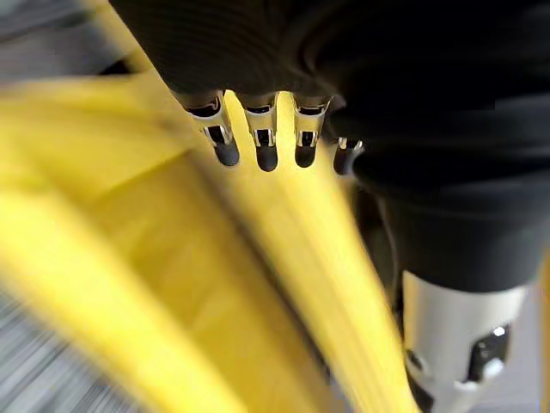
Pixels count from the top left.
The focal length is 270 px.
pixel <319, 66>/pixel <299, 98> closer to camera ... Pixel <319, 66>
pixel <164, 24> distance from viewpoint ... 72mm
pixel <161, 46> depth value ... 80mm
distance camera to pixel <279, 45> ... 66mm
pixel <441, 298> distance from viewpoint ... 67mm
